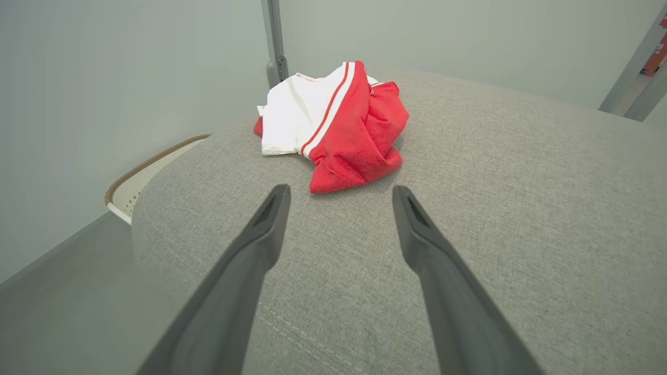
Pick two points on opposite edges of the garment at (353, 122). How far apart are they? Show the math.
Actual span ~ 15.0 cm
Edge pixels: (261, 144), (406, 111)
Span in the image = sqrt((406 - 261)**2 + (144 - 111)**2) = 149 px
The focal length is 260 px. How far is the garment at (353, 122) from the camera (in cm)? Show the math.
Depth = focal length * actual span / span in the image = 260 * 15.0 / 149 = 26.2 cm
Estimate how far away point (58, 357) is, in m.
0.37
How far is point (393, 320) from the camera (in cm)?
16.3
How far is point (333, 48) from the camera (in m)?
0.82
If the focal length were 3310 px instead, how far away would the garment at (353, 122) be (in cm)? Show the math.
Depth = focal length * actual span / span in the image = 3310 * 15.0 / 149 = 333.2 cm
